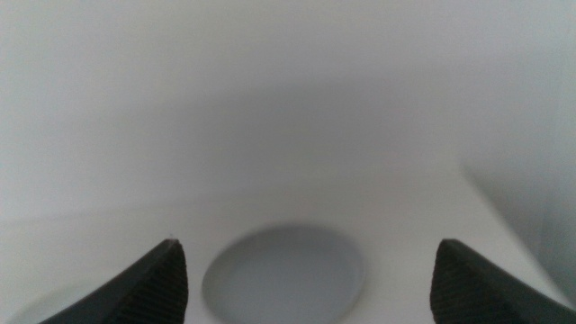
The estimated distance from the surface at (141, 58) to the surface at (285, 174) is 27.8 centimeters.
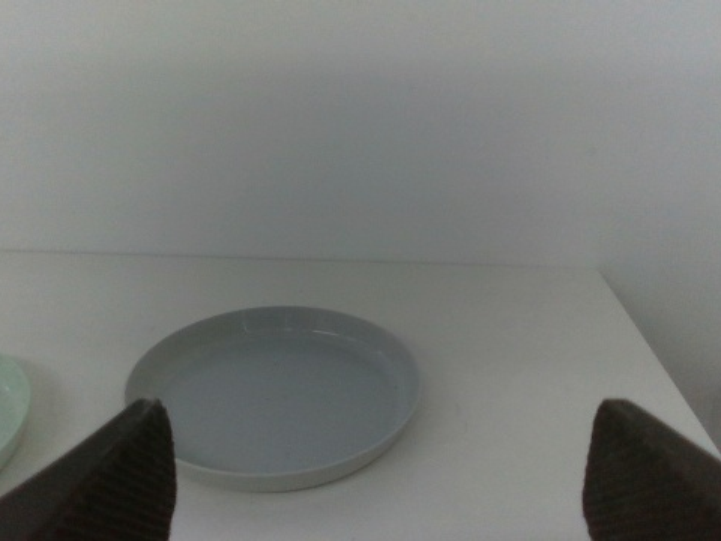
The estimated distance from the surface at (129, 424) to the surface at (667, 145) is 60.3 centimeters.
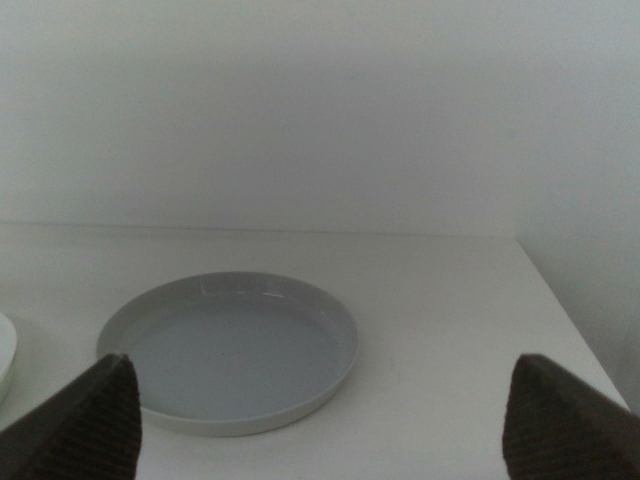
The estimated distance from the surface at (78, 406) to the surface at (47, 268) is 51.1 centimeters.
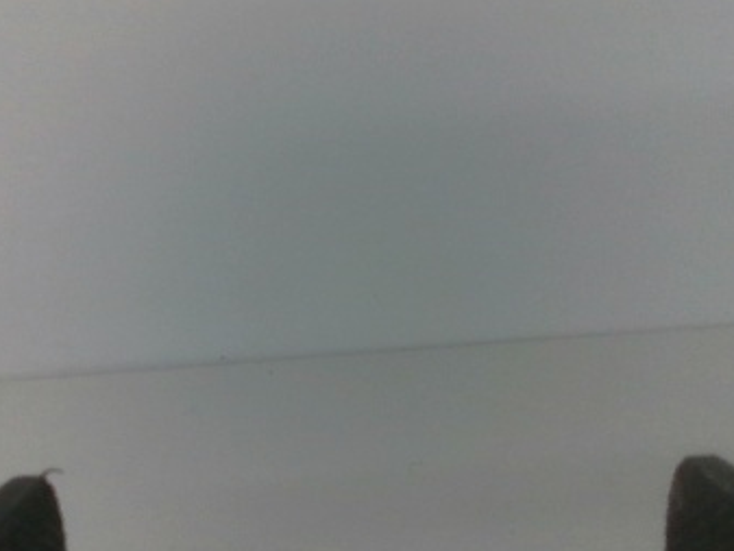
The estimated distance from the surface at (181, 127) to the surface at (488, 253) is 22.2 centimeters.
